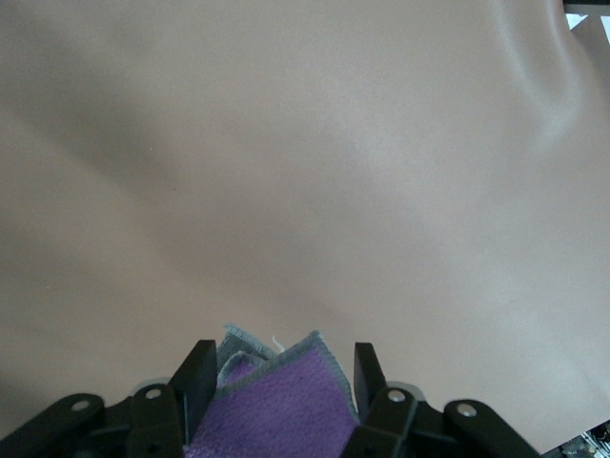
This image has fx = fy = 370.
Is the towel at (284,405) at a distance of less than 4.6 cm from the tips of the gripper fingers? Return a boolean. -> True
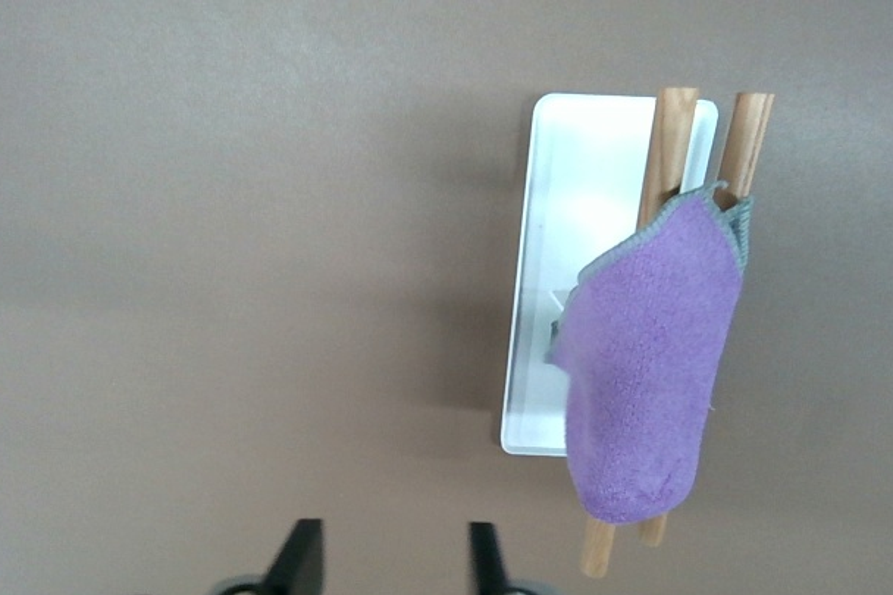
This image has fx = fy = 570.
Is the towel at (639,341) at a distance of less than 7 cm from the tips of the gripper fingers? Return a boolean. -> False
